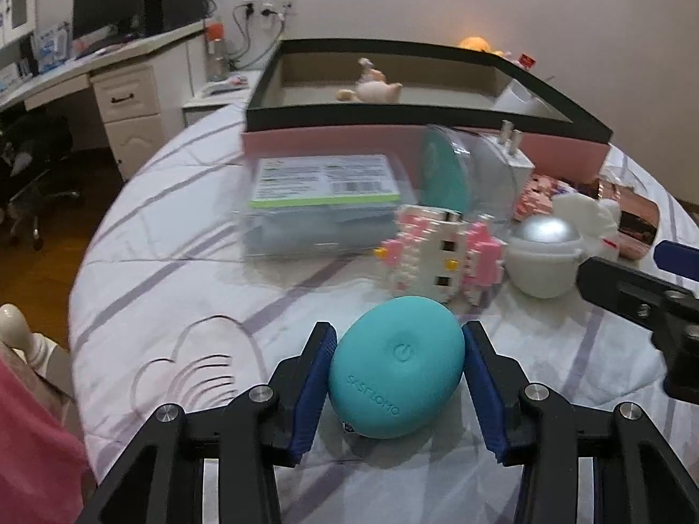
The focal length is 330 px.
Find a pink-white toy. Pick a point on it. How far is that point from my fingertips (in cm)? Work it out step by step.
Where the fingertips would meet: pixel (393, 331), depth ≈ 13.1 cm
Pink-white toy: pixel (439, 256), depth ≈ 13.4 cm
Ahead = object depth − fingertip depth = 13.4 − 13.1 = 0.3 cm
Right of the fingertips ≈ 1.9 cm
Down from the fingertips ≈ -3.0 cm
Distance = √(ahead² + right² + down²) = √(0.3² + 1.9² + (-3.0)²) = 3.6 cm
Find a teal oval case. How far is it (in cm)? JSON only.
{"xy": [395, 372], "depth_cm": 9.2}
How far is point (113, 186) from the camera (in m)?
1.204
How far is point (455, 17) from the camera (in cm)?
111.6
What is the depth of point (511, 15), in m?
1.096
